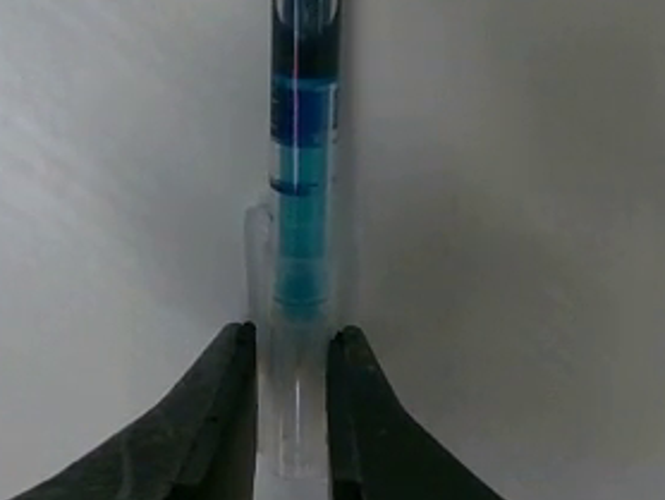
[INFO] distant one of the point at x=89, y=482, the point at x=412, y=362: point at x=412, y=362
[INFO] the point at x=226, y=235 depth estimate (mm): 140
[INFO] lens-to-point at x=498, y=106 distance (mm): 130
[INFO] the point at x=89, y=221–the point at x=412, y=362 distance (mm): 54
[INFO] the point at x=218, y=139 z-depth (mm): 133
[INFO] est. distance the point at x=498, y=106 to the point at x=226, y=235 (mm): 44
